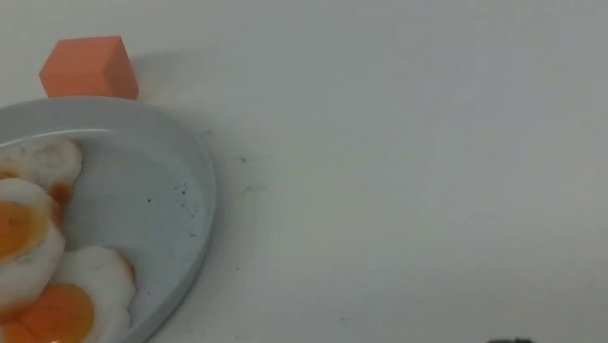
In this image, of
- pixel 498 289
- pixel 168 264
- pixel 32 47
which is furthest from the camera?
pixel 32 47

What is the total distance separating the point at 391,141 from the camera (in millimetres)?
367

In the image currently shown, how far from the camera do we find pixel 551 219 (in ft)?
1.040

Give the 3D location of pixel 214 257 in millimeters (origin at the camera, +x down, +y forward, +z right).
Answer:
(37, 326, -39)

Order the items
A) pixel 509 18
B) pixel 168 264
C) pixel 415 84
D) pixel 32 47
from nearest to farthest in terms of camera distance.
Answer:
pixel 168 264 < pixel 415 84 < pixel 509 18 < pixel 32 47

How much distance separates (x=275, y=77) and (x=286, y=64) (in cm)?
1.3

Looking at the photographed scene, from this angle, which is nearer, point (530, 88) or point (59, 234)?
point (59, 234)

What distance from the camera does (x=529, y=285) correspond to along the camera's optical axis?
0.962ft

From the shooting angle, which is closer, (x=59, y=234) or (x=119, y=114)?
(x=59, y=234)

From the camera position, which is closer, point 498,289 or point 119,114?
point 498,289

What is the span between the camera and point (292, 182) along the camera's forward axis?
355 mm

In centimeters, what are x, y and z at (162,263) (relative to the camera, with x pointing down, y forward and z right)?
(4.0, 32.2, -6.1)

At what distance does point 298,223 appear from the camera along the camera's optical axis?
33.4 cm

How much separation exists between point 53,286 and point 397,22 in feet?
0.810

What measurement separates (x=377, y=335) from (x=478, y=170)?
10.1 centimetres

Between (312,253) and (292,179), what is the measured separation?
4.9 cm

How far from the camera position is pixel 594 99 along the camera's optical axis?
36.9cm

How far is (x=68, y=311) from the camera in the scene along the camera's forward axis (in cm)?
29.9

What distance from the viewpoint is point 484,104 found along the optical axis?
378 mm

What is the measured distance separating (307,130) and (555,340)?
163 millimetres

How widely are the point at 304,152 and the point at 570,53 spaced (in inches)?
5.87

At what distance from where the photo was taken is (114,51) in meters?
0.398

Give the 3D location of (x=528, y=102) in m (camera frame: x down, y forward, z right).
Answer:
(-0.033, 0.375, 0.109)
